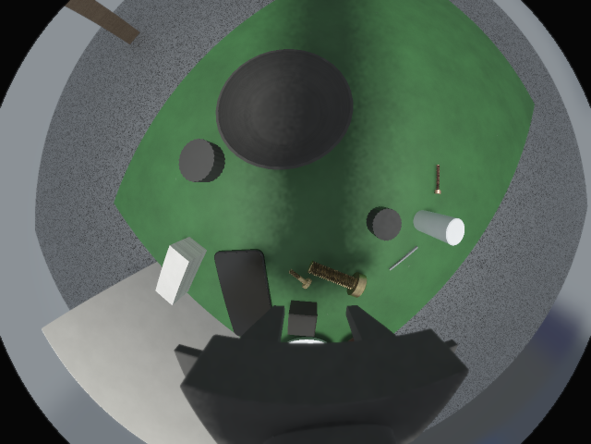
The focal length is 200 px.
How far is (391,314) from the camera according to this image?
9.70 inches

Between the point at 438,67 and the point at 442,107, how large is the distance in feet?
0.254

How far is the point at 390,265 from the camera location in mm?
234

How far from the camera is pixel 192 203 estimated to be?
0.240m

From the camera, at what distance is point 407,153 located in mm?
209

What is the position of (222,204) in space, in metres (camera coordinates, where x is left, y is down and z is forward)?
(0.093, -0.022, 0.237)

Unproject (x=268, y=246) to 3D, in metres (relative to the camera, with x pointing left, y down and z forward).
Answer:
(0.034, 0.030, 0.242)

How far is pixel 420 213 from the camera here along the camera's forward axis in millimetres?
210

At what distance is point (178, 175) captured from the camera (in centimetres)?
23.5

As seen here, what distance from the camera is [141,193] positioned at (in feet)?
0.803

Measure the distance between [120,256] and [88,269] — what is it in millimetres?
969

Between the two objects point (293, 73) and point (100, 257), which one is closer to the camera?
point (293, 73)

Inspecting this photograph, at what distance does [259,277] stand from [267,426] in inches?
8.35

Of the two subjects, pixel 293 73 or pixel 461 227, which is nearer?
pixel 461 227

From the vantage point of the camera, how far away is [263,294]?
24.5 cm

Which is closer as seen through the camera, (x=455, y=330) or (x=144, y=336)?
(x=144, y=336)

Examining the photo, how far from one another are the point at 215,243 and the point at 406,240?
0.252m
